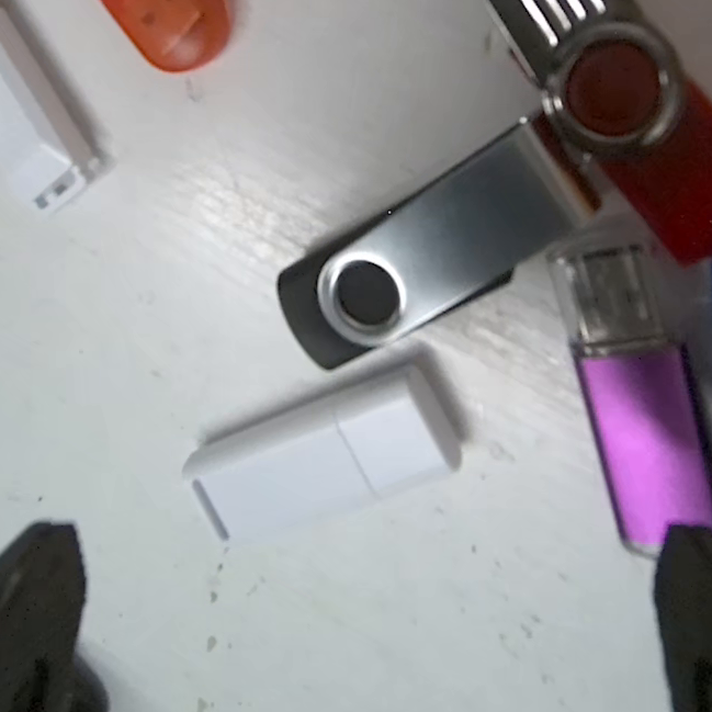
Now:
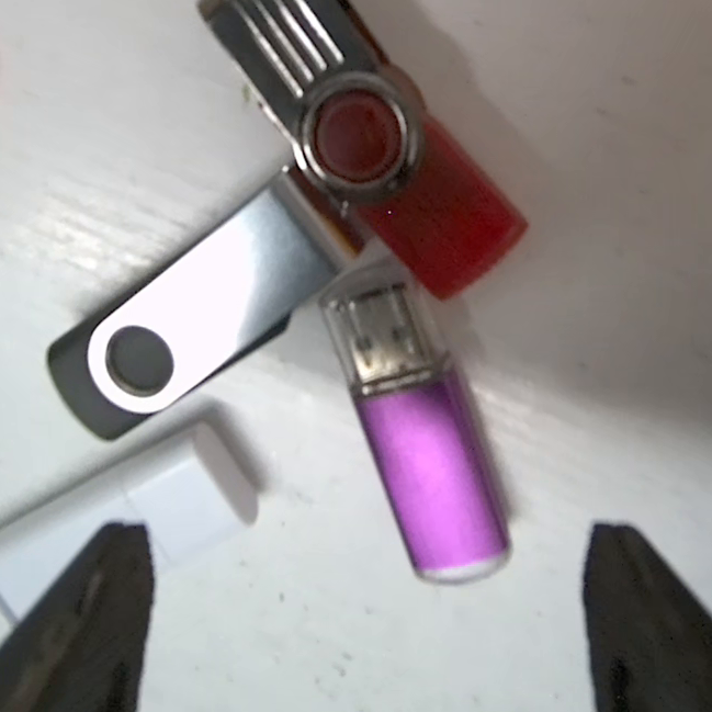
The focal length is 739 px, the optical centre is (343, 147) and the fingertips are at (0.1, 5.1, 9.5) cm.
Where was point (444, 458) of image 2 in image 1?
[663, 430]
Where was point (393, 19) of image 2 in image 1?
out of view
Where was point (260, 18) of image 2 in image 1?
out of view
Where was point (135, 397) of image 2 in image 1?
[359, 330]
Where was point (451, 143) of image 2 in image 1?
[707, 103]
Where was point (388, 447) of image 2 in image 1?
[605, 411]
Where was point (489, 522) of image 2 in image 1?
[707, 503]
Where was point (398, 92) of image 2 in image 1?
[660, 46]
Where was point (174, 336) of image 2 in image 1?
[403, 275]
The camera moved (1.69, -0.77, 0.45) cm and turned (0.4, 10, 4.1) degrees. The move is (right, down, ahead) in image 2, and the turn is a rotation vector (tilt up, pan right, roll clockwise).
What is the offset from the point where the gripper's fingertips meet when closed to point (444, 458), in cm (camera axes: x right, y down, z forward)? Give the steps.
Same point in image 1: (663, 430)
Lens distortion: small
Without the rotation = (663, 430) rotated by (-0.4, -10, -4.1) degrees = (538, 401)
Shift in x = 538 - 444 = 94 px
Pixels from centre = 538 - 343 = 195 px
Depth = (focal length · move right - pixels from centre · move ahead) / shift = (739 · 1.69 - 195 · 0.45) / 94 = (1248.91 - 87.75) / 94 = 1161.16 / 94 = 12.4 cm
Right of the camera ≈ 1.7 cm
Down from the camera ≈ 4.8 cm
From the fingertips = (right, down, depth) - fingertips = (1.7, 4.8, 12.4) - (0.1, 5.1, 9.5) = (1.6, -0.3, 2.9) cm
Between the fingers? no
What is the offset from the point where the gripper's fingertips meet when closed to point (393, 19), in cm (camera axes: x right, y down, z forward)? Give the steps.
Same point in image 1: out of view, so can't triangulate
Estimated depth ≈ 11.1 cm
Right of the camera = (x - centre x) · depth / focal length = (393 - 343) · 11.1 / 739 = 0.8 cm
Down from the camera = (y - centre y) · depth / focal length = (19 - 147) · 11.1 / 739 = -1.9 cm
From the fingertips = (right, down, depth) - fingertips = (0.8, -1.9, 11.1) - (0.1, 5.1, 9.5) = (0.7, -7.0, 1.6) cm
Between the fingers? no
